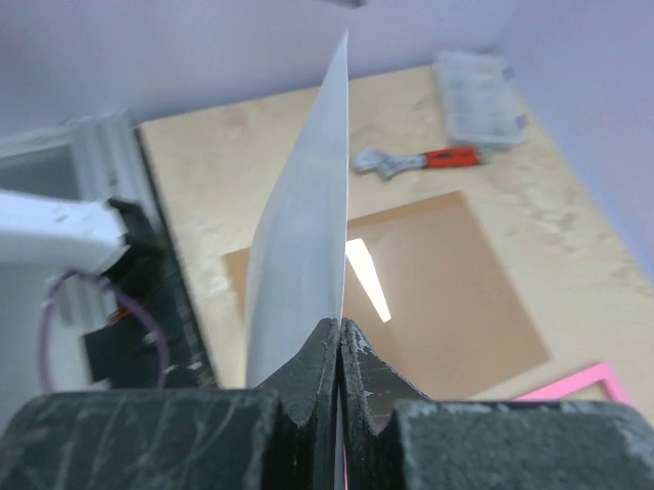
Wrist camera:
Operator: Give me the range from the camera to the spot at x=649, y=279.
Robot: 28.4 in.
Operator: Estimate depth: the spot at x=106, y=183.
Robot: 26.7 in.
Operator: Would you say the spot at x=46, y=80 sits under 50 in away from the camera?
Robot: Yes.
